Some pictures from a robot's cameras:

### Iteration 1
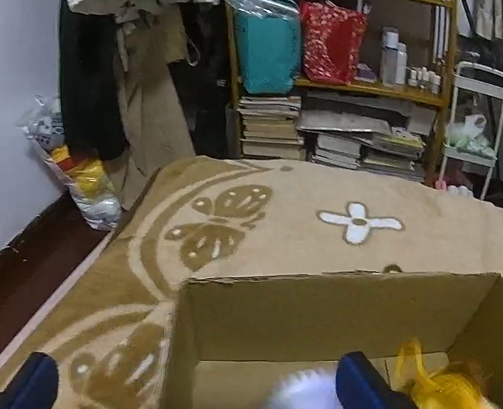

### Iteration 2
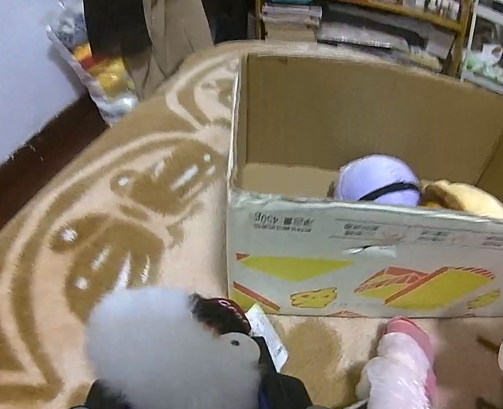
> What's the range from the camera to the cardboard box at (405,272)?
182 millimeters
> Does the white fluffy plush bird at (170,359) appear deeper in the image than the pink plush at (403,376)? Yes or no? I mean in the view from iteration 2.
No
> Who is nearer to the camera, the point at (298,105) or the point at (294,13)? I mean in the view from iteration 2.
The point at (298,105)
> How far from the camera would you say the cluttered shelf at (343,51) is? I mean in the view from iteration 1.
1004 millimeters
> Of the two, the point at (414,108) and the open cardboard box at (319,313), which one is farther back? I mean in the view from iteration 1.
The point at (414,108)
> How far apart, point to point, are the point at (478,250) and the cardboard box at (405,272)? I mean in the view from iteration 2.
44 millimeters
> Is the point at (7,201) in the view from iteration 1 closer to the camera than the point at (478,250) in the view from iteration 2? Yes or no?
No
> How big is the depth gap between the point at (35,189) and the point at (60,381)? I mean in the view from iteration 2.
866 millimeters
